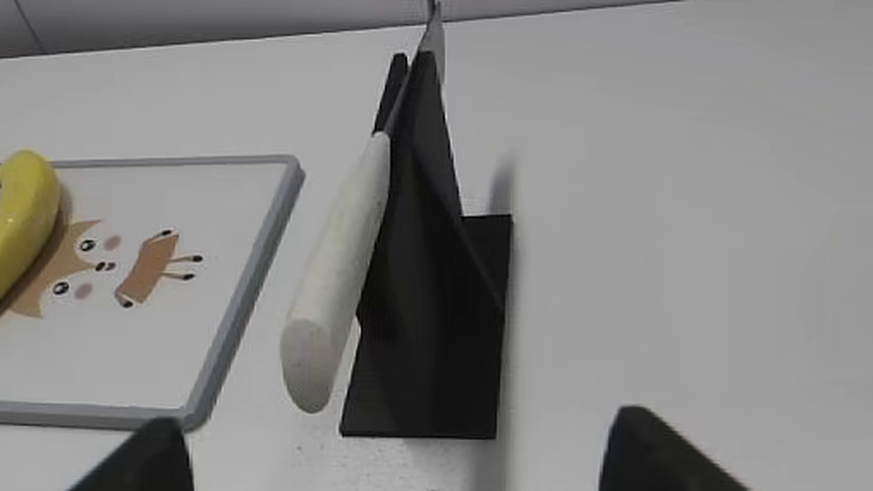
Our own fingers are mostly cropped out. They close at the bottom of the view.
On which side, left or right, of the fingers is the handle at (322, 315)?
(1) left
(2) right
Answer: 1
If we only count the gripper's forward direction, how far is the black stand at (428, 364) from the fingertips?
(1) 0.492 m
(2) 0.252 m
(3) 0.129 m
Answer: 2
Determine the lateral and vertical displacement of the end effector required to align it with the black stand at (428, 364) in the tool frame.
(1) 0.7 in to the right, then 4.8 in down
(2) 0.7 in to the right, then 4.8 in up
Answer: 1
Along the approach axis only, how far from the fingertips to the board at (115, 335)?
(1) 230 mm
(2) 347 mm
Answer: 2
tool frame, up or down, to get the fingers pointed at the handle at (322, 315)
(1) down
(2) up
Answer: 1
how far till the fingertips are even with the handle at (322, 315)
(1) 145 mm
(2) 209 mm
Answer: 1
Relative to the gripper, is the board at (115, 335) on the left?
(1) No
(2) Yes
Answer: 2
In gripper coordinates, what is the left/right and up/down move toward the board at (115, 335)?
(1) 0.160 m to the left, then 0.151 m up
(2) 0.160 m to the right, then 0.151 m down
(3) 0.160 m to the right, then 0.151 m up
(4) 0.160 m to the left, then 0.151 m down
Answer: 4
